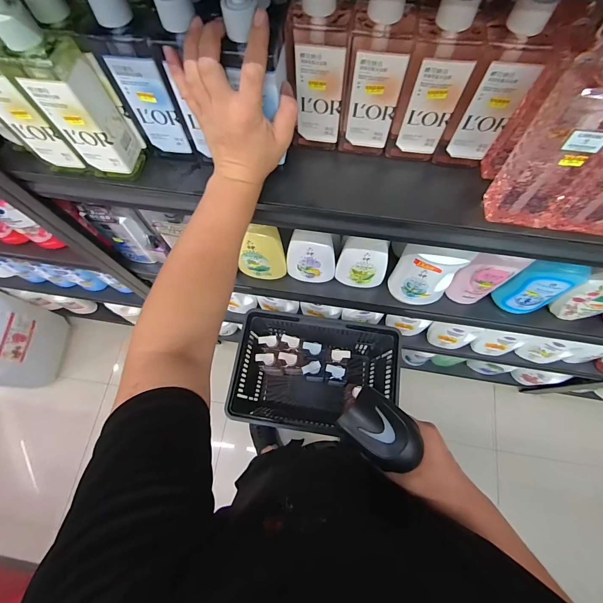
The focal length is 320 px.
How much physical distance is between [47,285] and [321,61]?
1.314m

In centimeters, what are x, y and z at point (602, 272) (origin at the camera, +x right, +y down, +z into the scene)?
(53.6, -5.1, 57.4)

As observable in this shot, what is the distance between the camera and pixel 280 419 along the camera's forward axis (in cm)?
92.5

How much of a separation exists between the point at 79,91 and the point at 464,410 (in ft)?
6.101

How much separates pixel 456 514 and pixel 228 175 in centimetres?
47.7

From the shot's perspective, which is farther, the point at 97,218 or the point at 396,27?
the point at 97,218

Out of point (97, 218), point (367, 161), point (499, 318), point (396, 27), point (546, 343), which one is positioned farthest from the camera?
point (546, 343)

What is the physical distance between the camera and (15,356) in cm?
139.9

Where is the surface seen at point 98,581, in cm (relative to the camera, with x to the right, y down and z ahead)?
(-15.9, 21.9, 25.6)

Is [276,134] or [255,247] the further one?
[255,247]

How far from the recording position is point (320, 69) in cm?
37.8

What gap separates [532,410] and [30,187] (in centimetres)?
191.2

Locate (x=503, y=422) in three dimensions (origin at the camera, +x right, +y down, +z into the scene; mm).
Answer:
(932, 559, 1497)

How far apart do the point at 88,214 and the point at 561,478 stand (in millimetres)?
1980

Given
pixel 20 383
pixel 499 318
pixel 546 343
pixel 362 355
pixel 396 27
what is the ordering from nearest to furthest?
pixel 396 27 < pixel 499 318 < pixel 546 343 < pixel 362 355 < pixel 20 383

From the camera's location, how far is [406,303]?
756 millimetres

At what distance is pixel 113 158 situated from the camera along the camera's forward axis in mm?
433

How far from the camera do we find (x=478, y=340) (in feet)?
3.277

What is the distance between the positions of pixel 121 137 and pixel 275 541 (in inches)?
21.36

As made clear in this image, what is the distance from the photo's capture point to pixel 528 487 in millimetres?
1433

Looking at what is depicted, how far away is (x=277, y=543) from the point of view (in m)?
0.388

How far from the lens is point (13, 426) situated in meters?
1.683
